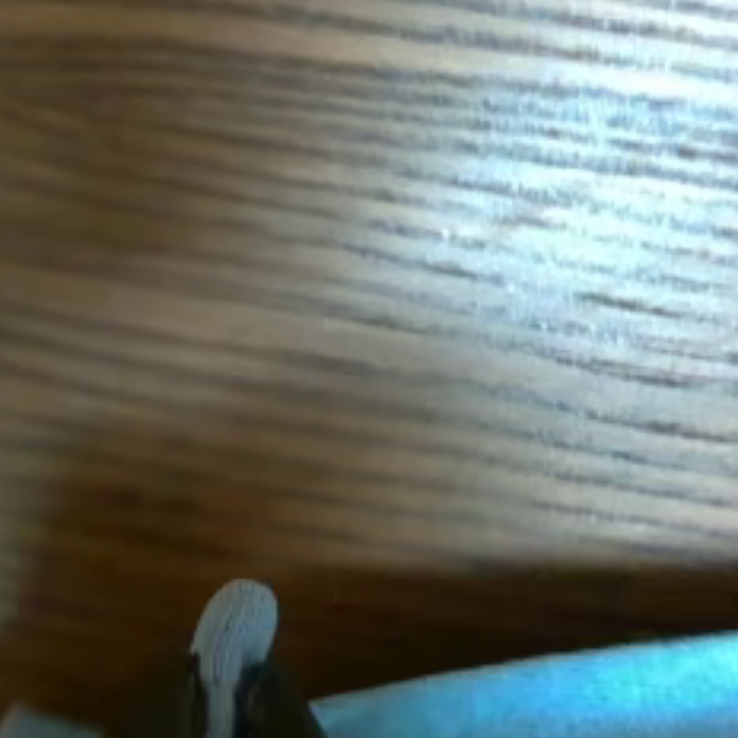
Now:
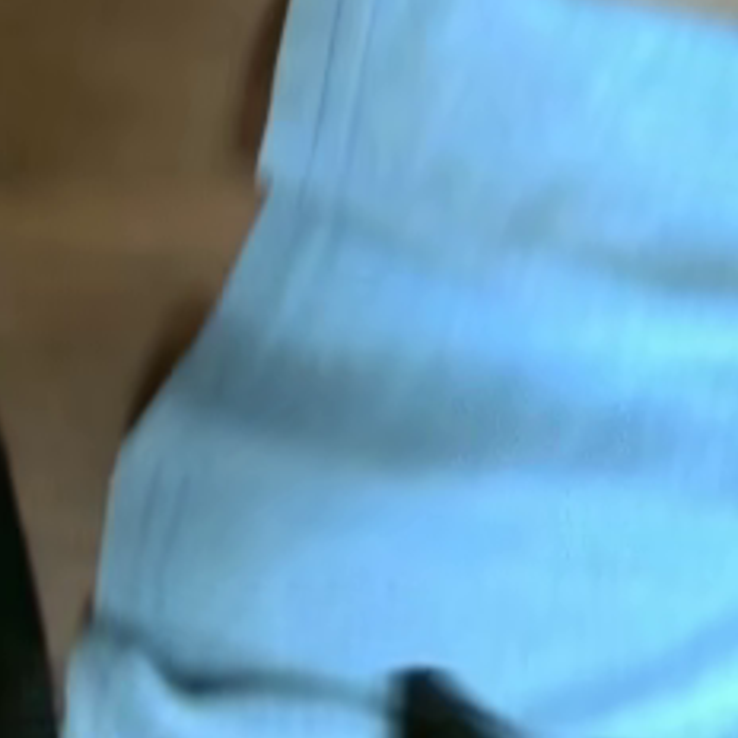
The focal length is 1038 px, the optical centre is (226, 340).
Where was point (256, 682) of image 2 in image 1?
out of view
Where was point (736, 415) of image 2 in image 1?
out of view
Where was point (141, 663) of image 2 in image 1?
out of view
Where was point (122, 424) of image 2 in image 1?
out of view
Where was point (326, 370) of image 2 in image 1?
out of view
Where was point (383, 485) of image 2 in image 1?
out of view
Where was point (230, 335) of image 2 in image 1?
out of view
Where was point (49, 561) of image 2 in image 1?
out of view
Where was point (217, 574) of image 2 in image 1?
out of view
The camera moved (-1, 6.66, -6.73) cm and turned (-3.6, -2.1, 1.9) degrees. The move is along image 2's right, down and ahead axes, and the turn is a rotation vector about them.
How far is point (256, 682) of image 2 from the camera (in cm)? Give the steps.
In image 1: out of view, so can't triangulate
Depth: about 24.0 cm
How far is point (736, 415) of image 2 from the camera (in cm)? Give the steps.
In image 1: out of view, so can't triangulate
Depth: about 21.1 cm
